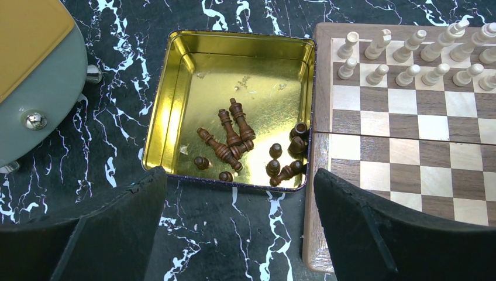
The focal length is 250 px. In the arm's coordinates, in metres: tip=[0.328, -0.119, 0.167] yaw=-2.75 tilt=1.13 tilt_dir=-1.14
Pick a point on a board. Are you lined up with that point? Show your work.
Board: at (403, 140)
Going straight down, the gripper lands at: (248, 187)
Gap right in the image ≈ 0.168 m
Gap up in the image ≈ 0.050 m
Image right, in the arm's axes = (cos(yaw), sin(yaw)) = (cos(-2.75), sin(-2.75)) = (-0.924, -0.382)
Image up, in the arm's axes = (-sin(yaw), cos(yaw)) = (0.382, -0.924)
Move = gap right × image right + gap up × image up = 0.168 × (-0.924, -0.382) + 0.050 × (0.382, -0.924) = (-0.136, -0.110) m
New position = tip + move = (0.328, -0.119) + (-0.136, -0.110) = (0.192, -0.229) m
Length of the move = √((-0.136)² + (-0.110)²) = 0.175 m
Lined up (within 0.02 m)? 0.175 ≥ 0.02, so no
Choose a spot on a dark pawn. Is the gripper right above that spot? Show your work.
Dark pawn: at (233, 140)
Going straight down, the gripper lands at: (248, 187)
Gap right in the image ≈ -0.018 m
Gap up in the image ≈ 0.055 m
Image right, in the arm's axes = (cos(yaw), sin(yaw)) = (cos(-2.75), sin(-2.75)) = (-0.924, -0.382)
Image up, in the arm's axes = (-sin(yaw), cos(yaw)) = (0.382, -0.924)
Move = gap right × image right + gap up × image up = -0.018 × (-0.924, -0.382) + 0.055 × (0.382, -0.924) = (0.038, -0.044) m
New position = tip + move = (0.328, -0.119) + (0.038, -0.044) = (0.366, -0.163) m
Length of the move = √(0.038² + (-0.044)²) = 0.058 m
Lined up (within 0.02 m)? 0.058 ≥ 0.02, so no
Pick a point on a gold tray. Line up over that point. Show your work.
Gold tray: at (250, 67)
Going straight down, the gripper lands at: (248, 187)
Gap right in the image ≈ 0.001 m
Gap up in the image ≈ 0.155 m
Image right, in the arm's axes = (cos(yaw), sin(yaw)) = (cos(-2.75), sin(-2.75)) = (-0.924, -0.382)
Image up, in the arm's axes = (-sin(yaw), cos(yaw)) = (0.382, -0.924)
Move = gap right × image right + gap up × image up = 0.001 × (-0.924, -0.382) + 0.155 × (0.382, -0.924) = (0.058, -0.144) m
New position = tip + move = (0.328, -0.119) + (0.058, -0.144) = (0.386, -0.263) m
Length of the move = √(0.058² + (-0.144)²) = 0.155 m
Lined up already (within 0.02 m)? 0.155 ≥ 0.02, so no
